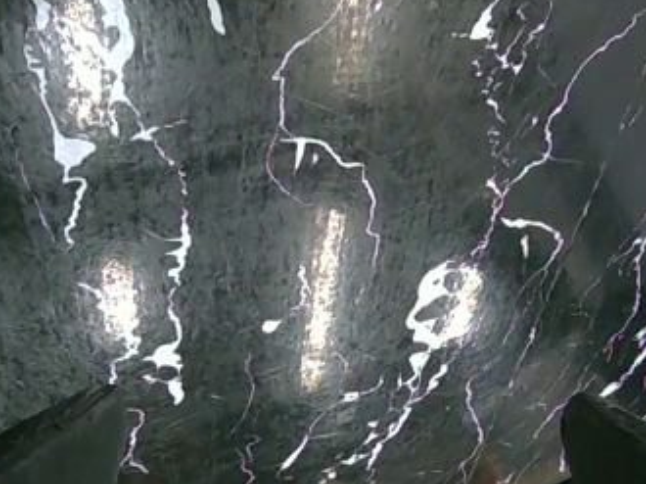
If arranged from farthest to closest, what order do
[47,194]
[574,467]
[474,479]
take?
1. [474,479]
2. [47,194]
3. [574,467]

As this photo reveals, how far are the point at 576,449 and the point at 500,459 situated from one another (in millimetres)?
235

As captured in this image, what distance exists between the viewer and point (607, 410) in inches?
5.01

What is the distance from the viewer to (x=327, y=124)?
181mm

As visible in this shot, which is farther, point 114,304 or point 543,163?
point 543,163

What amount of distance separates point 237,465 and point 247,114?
0.447 ft

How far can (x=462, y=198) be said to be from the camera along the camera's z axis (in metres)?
0.221

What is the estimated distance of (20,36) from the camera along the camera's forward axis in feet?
0.453

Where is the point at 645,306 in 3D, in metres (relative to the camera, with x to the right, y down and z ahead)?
(0.139, 0.028, 0.323)

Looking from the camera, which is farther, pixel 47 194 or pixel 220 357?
pixel 220 357

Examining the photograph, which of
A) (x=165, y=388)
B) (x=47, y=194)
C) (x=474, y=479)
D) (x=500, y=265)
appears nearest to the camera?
(x=47, y=194)

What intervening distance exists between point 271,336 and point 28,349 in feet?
0.220

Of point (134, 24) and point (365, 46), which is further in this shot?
point (365, 46)

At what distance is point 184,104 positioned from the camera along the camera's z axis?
161 millimetres

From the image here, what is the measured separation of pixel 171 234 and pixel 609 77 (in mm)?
130

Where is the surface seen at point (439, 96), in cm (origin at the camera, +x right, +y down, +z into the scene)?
(2.9, -3.6, 19.2)

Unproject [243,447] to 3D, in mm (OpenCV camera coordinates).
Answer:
(-26, 69, 251)

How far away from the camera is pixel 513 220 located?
0.786 feet

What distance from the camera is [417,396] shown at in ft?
0.929

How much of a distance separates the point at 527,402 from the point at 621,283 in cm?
7.0

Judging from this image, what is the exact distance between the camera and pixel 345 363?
0.247 m

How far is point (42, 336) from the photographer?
182 millimetres

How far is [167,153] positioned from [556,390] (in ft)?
0.781
